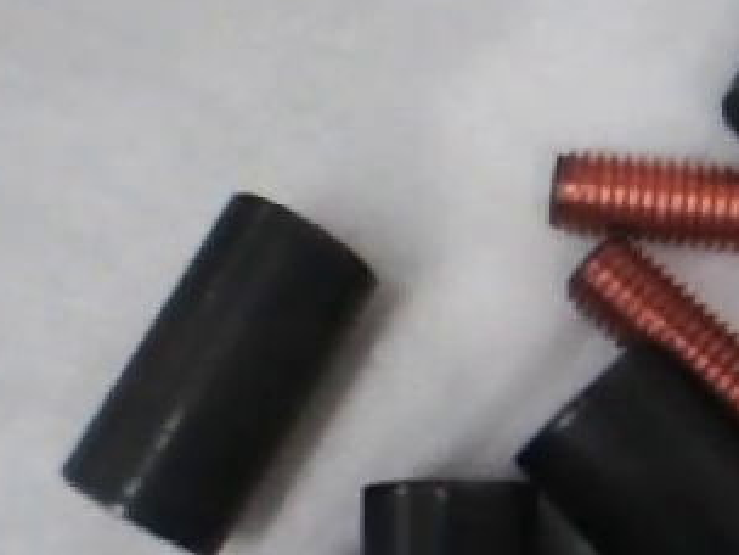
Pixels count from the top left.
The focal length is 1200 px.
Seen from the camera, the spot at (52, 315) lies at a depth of 5 in.
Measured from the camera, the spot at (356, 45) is 5 in away.
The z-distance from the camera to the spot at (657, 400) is 4 in.
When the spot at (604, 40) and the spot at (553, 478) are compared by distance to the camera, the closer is the spot at (553, 478).
